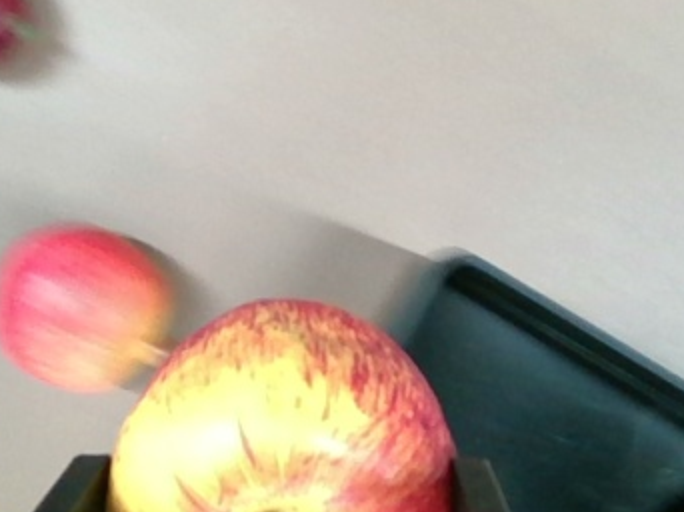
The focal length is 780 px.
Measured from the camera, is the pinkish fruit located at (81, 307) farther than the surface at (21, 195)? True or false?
False
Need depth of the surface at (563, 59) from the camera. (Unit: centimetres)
Around 40.8 centimetres
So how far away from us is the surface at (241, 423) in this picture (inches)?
Around 5.5 inches
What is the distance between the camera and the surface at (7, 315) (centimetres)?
Around 34.8 centimetres
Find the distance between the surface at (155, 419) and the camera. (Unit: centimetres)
Around 14.6 centimetres
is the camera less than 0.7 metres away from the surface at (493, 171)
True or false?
True
